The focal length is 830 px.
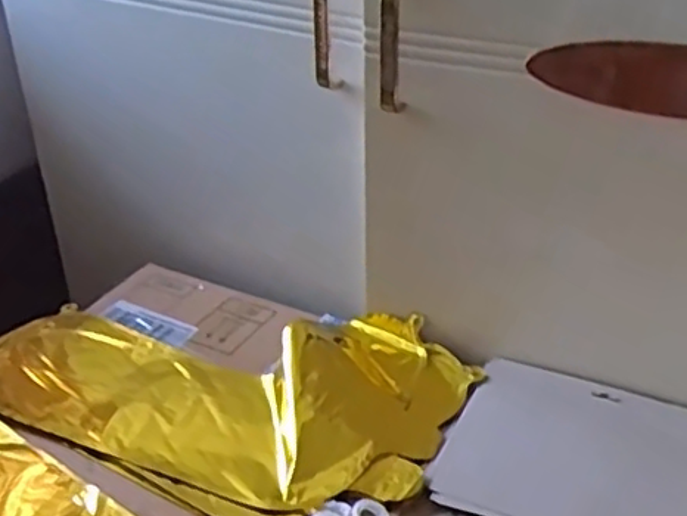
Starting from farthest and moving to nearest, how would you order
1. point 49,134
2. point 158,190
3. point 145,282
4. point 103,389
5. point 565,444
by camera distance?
1. point 158,190
2. point 49,134
3. point 145,282
4. point 103,389
5. point 565,444

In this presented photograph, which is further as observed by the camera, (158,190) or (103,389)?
(158,190)

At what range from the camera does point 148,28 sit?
1145 millimetres

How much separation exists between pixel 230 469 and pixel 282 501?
0.051m

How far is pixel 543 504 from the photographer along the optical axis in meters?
0.597

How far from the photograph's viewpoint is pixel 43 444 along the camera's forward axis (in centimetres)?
66.8

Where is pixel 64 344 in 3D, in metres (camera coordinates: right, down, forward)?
(-0.266, 0.082, 0.791)

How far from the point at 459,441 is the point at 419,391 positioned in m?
0.070

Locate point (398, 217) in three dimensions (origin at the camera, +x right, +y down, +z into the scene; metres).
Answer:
(0.048, -0.036, 0.729)

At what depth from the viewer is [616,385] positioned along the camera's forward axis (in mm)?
707

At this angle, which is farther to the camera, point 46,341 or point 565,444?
point 46,341

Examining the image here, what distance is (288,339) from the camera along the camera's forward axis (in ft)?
2.340

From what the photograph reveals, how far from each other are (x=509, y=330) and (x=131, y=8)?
2.308ft

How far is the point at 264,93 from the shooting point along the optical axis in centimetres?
127.4

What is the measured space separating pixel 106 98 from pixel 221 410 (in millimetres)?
634

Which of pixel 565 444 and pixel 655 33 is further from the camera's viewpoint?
pixel 655 33

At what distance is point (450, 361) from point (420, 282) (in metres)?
0.076

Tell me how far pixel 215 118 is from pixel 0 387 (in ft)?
2.044

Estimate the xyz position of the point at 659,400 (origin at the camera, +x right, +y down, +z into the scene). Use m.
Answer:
(0.259, 0.117, 0.687)

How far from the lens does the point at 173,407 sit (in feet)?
2.252

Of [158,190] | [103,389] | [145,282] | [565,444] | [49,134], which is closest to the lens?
[565,444]

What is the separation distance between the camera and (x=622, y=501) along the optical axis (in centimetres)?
59.7

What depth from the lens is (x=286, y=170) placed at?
1331 mm
